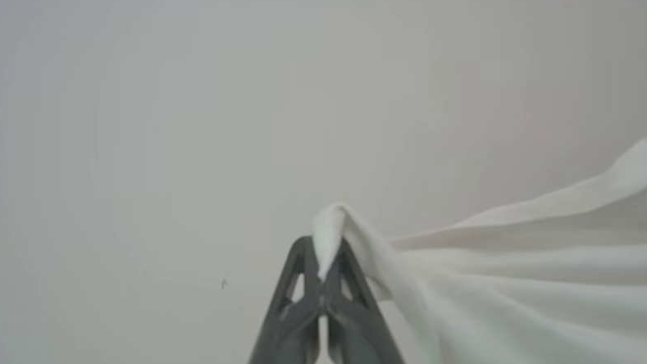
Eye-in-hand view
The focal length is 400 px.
(1) Please estimate how far the point at <282, 138> lies from the point at <289, 2>. Use m.
Solution: roughly 0.125 m
(2) How far is the point at <25, 52> to the point at <85, 71> in m?
Solution: The distance is about 0.055 m.
(3) What is the distance between the camera and the point at <25, 52> in m?
Solution: Depth: 0.338 m.
(4) Could you check if the point at <282, 138> is closer to the camera than 0.8 m? Write 1 for yes and 0 for no.
Solution: 1
(5) Let me know the depth of the point at <136, 243>. Use m.
Solution: 0.341 m, roughly.
(6) What depth would a depth sensor at the camera report for the point at <85, 71> in m?
Solution: It's 0.341 m away.
